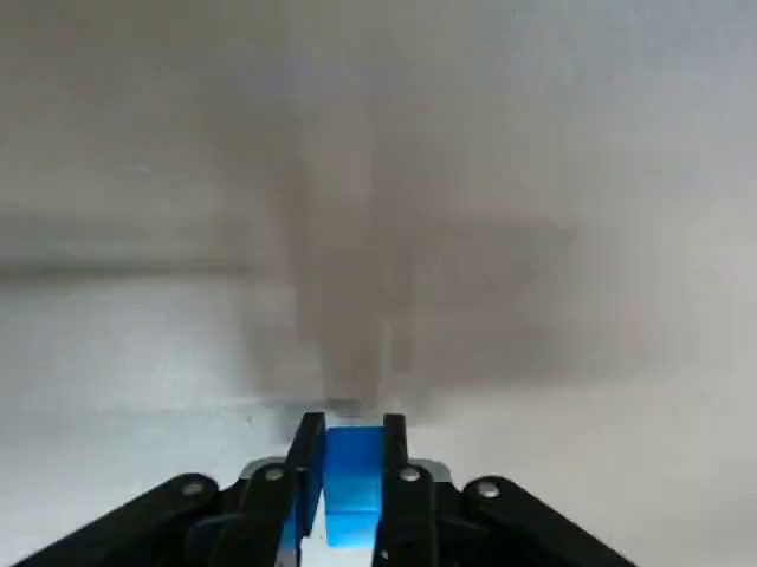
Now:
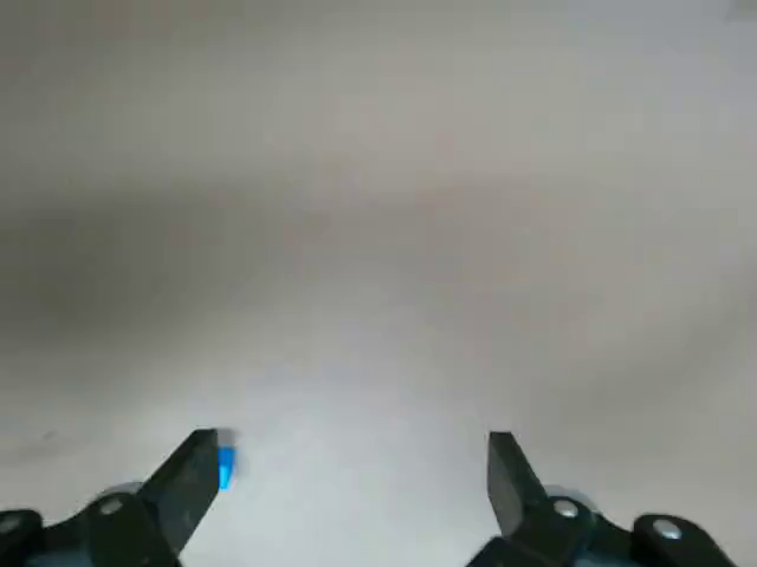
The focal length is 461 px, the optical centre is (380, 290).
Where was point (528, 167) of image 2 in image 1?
[675, 245]
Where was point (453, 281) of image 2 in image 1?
[484, 403]
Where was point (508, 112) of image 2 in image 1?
[683, 138]
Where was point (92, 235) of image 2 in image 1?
out of view
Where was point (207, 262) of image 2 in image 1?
[21, 293]
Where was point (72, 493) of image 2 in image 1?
out of view
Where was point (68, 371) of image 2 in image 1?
out of view
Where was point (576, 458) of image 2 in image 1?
out of view
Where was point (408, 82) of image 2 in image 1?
[522, 21]
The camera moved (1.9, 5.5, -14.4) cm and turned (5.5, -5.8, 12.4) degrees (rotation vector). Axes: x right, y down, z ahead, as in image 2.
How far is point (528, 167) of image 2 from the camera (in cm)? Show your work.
In image 1: (675, 245)
Lens distortion: small
Without the rotation = (675, 245) rotated by (-5.5, 5.8, -12.4) degrees = (728, 216)
Disparity in x = 728 - 528 = 200 px
Pixels from centre = 728 - 380 = 348 px
Depth = (focal length · move right - pixels from centre · move ahead) / disparity = (461 · 1.9 - 348 · (-14.4)) / 200 = (875.9 - (-5011.2)) / 200 = 5887.1 / 200 = 29.4 cm
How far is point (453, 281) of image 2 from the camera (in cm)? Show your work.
In image 1: (484, 403)
Lens distortion: small
Without the rotation = (484, 403) rotated by (-5.5, 5.8, -12.4) degrees = (566, 423)
Disparity in y = 423 - 281 = 142 px
Pixels from centre = 423 - 290 = 133 px
Depth = (focal length · move down - pixels from centre · move ahead) / disparity = (461 · 5.5 - 133 · (-14.4)) / 142 = (2535.5 - (-1915.2)) / 142 = 4450.7 / 142 = 31.3 cm
